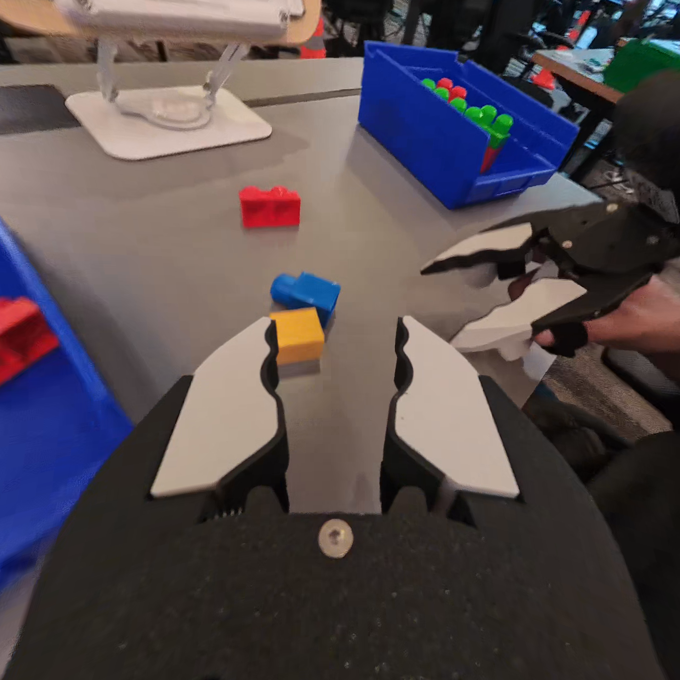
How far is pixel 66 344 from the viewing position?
0.11 metres

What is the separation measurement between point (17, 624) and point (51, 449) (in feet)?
0.27

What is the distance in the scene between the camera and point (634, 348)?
0.764 ft

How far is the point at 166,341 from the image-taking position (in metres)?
0.23

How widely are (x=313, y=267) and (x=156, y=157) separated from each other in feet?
0.83

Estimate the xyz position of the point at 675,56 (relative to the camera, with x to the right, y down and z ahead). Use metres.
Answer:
(1.207, -1.021, 1.028)

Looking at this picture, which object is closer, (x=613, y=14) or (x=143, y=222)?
(x=143, y=222)

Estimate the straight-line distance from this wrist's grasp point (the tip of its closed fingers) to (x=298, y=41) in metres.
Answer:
0.41

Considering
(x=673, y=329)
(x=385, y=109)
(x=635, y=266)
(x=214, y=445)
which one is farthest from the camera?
(x=385, y=109)

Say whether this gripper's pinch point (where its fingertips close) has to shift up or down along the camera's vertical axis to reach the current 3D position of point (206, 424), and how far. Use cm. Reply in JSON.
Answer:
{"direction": "down", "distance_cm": 3.1}

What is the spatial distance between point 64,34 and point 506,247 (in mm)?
405

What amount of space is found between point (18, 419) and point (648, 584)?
1.424ft

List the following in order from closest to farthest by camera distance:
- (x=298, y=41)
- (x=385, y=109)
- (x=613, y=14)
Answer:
(x=298, y=41)
(x=385, y=109)
(x=613, y=14)

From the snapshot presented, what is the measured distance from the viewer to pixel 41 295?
4.81 inches

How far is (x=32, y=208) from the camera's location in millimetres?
274

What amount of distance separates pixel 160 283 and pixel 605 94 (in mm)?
1804

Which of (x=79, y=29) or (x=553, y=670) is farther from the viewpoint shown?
(x=79, y=29)

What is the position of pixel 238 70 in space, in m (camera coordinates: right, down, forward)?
(-0.191, -0.506, 0.536)

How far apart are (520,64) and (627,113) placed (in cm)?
518.2

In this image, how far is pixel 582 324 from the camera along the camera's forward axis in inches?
8.32

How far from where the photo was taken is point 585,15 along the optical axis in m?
3.56

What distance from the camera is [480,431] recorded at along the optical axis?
0.07 m

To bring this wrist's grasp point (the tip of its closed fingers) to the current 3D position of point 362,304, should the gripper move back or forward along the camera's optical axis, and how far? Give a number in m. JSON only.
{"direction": "forward", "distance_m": 0.149}

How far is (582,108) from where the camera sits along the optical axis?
201.2 cm

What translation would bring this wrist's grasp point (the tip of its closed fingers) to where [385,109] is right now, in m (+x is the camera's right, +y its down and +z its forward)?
(0.073, -0.353, 0.307)

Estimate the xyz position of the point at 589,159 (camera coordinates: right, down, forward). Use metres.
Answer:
(1.705, -1.231, 1.950)

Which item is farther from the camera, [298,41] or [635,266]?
[298,41]
